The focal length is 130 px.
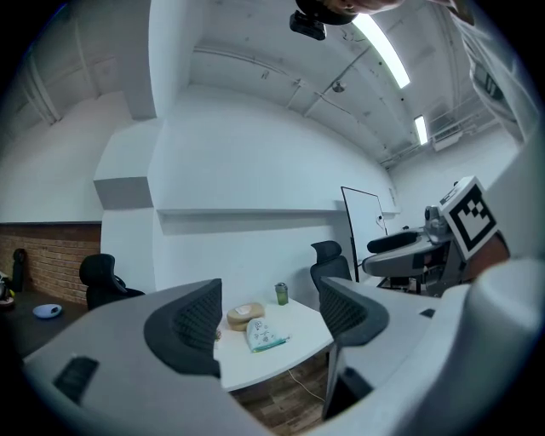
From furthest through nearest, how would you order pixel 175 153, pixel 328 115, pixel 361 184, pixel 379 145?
pixel 379 145, pixel 361 184, pixel 328 115, pixel 175 153

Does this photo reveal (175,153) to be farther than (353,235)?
No

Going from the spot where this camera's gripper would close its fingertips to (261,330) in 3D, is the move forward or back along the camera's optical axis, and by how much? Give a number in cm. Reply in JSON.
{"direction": "forward", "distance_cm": 37.4}

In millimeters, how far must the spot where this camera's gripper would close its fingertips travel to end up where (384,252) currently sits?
151

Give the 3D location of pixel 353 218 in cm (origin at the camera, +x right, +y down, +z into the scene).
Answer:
(91.5, 1.7, 128.5)

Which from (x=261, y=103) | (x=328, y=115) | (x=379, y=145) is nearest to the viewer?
(x=261, y=103)

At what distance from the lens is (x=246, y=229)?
1049mm

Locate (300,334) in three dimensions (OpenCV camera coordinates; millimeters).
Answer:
(132, 540, 461)

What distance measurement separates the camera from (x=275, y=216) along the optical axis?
3.939 ft

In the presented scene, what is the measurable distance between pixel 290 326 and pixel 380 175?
12.841ft

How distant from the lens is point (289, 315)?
643 mm

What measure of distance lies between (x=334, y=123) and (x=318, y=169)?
1.258 meters

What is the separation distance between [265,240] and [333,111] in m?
2.214

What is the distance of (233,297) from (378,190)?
3292 millimetres

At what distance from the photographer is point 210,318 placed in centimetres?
6.6

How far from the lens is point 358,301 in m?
0.050

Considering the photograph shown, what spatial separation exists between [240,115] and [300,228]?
1.360 m

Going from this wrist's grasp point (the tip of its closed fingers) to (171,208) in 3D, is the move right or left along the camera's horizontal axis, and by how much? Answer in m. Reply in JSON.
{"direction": "left", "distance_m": 0.643}

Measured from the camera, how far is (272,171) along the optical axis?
1.122 m

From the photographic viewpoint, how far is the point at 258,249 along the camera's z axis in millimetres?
1052

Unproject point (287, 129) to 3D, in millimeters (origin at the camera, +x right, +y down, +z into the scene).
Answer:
(196, -1070, 1394)

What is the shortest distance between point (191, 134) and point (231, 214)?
30.14 inches

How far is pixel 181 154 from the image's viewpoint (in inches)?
31.22

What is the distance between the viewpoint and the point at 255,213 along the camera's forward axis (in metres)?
1.097

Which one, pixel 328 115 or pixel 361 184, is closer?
pixel 328 115

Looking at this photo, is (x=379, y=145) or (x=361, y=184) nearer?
(x=361, y=184)

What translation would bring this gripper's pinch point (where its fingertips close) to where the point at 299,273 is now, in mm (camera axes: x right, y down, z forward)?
(261, 498, 1056)
